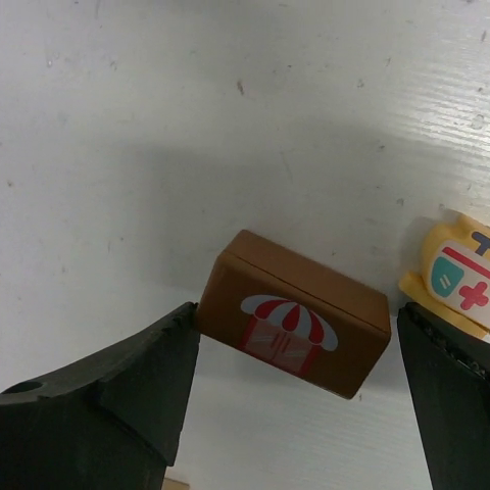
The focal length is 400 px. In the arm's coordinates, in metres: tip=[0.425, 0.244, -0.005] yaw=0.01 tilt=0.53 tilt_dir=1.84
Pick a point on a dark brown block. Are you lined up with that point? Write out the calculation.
Dark brown block: pixel (294, 327)
Spot straight below the gripper: (298, 310)
Gap right in the image ≈ 0.002 m
Gap up in the image ≈ 0.005 m, after correcting for the viewing angle (in raw pixels, the point is below the landing spot)
Image right, in the arm's axes = (cos(yaw), sin(yaw)) = (cos(0.01), sin(0.01)) = (1.000, 0.010)
Image up, in the arm's axes = (-sin(yaw), cos(yaw)) = (-0.010, 1.000)
Move = gap right × image right + gap up × image up = 0.002 × (1.000, 0.010) + 0.005 × (-0.010, 1.000) = (0.002, 0.005) m
New position = tip + move = (0.425, 0.244) + (0.002, 0.005) = (0.427, 0.249) m
Distance to move = √(0.002² + 0.005²) = 0.005 m
Lined up (within 0.02 m)? 0.005 < 0.02, so yes
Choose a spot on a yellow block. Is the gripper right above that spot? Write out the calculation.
Yellow block: pixel (469, 281)
Spot straight below the gripper: (298, 310)
Gap right in the image ≈ 0.057 m
Gap up in the image ≈ 0.018 m
Image right, in the arm's axes = (cos(yaw), sin(yaw)) = (cos(0.01), sin(0.01)) = (1.000, 0.010)
Image up, in the arm's axes = (-sin(yaw), cos(yaw)) = (-0.010, 1.000)
Move = gap right × image right + gap up × image up = 0.057 × (1.000, 0.010) + 0.018 × (-0.010, 1.000) = (0.057, 0.019) m
New position = tip + move = (0.425, 0.244) + (0.057, 0.019) = (0.482, 0.263) m
Distance to move = √(0.057² + 0.019²) = 0.060 m
Lined up (within 0.02 m)? 0.060 ≥ 0.02, so no
